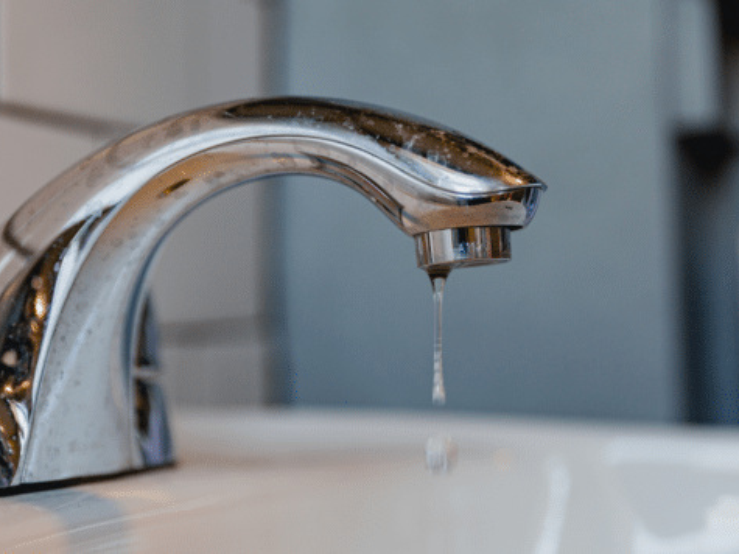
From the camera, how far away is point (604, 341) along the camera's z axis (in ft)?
1.86

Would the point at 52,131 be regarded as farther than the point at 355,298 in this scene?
No

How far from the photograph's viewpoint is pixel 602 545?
13.9 inches

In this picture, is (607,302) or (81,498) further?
(607,302)

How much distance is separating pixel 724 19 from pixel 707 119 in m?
0.12

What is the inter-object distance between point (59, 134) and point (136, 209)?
0.61 ft

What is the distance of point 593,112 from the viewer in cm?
57

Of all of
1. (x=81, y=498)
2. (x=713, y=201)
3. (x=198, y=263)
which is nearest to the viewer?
(x=81, y=498)

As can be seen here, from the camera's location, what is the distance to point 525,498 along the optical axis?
0.37 meters

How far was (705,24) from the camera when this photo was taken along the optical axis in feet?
1.87

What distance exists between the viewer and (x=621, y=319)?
565 millimetres

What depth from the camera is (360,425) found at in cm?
48

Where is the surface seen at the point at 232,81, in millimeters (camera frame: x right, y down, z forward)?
(-85, -122, 592)

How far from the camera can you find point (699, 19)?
57 centimetres

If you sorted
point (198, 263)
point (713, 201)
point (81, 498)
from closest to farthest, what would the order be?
point (81, 498) → point (198, 263) → point (713, 201)

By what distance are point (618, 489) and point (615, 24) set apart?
1.02ft

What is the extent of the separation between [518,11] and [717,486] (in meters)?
0.34

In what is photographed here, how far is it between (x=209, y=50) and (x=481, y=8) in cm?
17

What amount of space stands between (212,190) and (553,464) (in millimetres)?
191

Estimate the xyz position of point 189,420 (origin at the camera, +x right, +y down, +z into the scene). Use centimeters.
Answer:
(-9, 7, 49)

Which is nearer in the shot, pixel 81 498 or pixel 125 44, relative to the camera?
pixel 81 498

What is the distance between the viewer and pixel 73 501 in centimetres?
28

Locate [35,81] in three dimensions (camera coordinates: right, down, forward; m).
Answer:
(-0.15, -0.09, 0.43)
